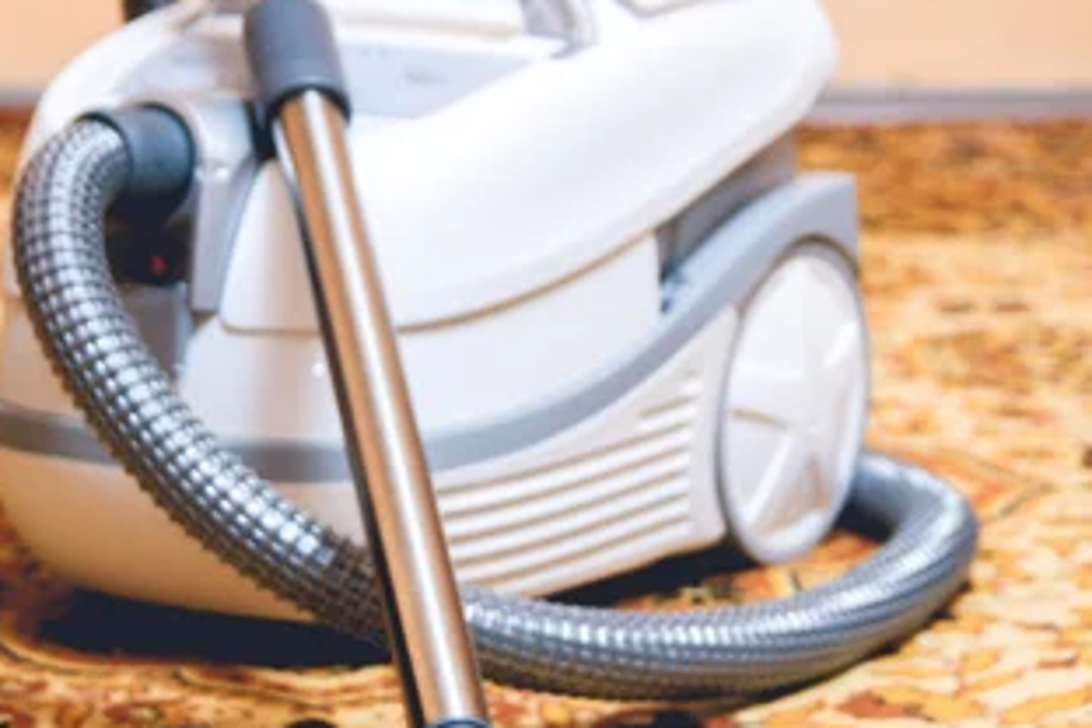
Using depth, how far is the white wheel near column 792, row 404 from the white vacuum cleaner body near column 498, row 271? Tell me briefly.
About 0.2 metres apart.

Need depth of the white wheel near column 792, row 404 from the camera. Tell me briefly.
Maybe 2.1 metres.

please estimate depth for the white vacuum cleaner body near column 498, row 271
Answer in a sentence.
The white vacuum cleaner body near column 498, row 271 sits about 1.9 metres away.

